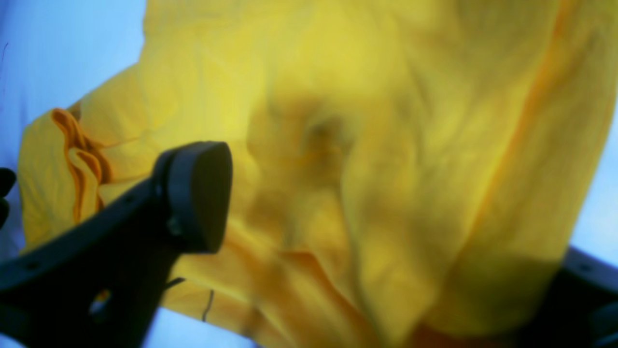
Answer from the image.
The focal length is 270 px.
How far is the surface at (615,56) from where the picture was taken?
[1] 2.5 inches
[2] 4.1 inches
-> [1]
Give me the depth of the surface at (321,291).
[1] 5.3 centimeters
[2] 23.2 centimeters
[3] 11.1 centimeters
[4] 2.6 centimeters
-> [3]
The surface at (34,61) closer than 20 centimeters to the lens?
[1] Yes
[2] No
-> [2]
